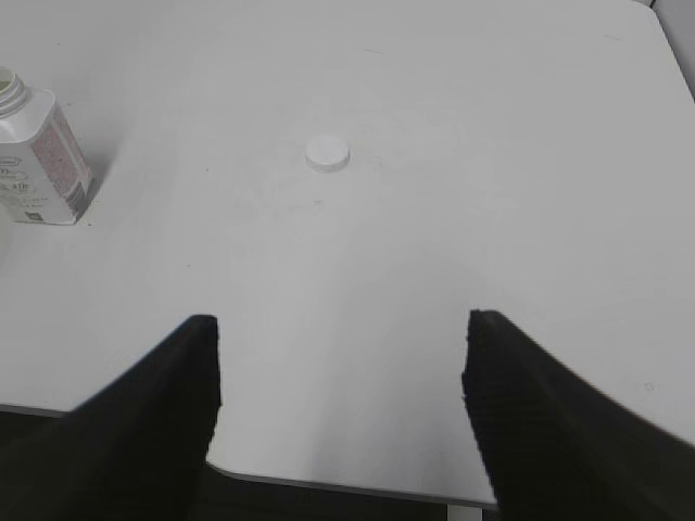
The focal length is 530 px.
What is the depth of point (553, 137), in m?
0.517
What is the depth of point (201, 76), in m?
0.560
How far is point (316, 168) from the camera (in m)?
0.485
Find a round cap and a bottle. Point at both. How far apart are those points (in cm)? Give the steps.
Round cap: pixel (327, 151), depth ≈ 49.2 cm
Bottle: pixel (45, 170), depth ≈ 39.2 cm
Difference in the image plane ≈ 20.4 cm
Depth difference = 49.2 - 39.2 = 10.0 cm
Straight-line distance = √(difference in the image plane² + depth difference²) = √(20.4² + 10.0²) = 22.7 cm
